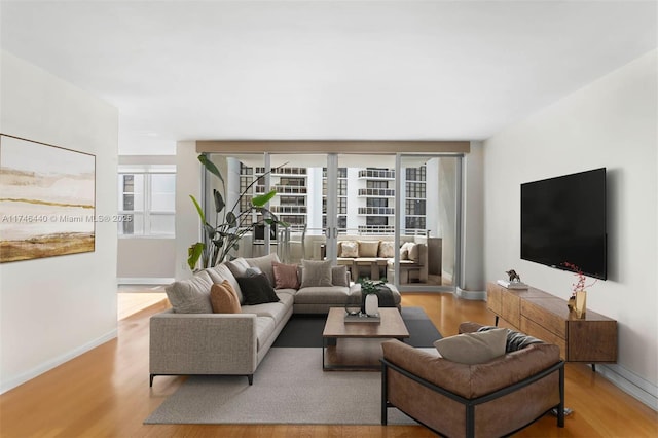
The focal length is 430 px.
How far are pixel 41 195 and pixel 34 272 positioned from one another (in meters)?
0.68

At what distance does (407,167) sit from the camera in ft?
25.3

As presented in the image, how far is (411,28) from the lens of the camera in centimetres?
295

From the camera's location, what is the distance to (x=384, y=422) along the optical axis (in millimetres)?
2809

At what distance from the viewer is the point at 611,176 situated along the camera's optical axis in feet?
12.4

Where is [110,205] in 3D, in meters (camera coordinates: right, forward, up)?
(-2.47, 4.89, 0.16)

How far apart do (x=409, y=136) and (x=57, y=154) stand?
4821mm

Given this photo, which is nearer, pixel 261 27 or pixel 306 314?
pixel 261 27

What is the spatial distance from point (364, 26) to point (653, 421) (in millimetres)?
3320

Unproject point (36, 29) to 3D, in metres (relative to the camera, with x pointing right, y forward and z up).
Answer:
(-2.06, 3.05, 1.33)

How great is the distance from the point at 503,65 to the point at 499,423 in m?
2.79

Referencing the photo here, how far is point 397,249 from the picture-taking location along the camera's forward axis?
25.0 feet

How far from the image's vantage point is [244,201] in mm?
7711

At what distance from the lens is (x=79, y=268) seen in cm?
437

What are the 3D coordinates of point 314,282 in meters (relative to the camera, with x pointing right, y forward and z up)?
(-0.21, 6.22, -0.91)

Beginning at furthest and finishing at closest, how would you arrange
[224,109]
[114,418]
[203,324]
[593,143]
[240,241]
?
1. [240,241]
2. [224,109]
3. [593,143]
4. [203,324]
5. [114,418]

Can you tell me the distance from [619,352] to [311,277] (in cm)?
377

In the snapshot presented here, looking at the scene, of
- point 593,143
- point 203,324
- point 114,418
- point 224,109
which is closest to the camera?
point 114,418

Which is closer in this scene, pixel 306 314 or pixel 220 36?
pixel 220 36

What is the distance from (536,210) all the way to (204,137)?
5.10 meters

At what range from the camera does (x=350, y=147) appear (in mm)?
7379

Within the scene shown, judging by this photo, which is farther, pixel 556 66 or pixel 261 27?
pixel 556 66

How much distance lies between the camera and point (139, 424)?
2.83 metres
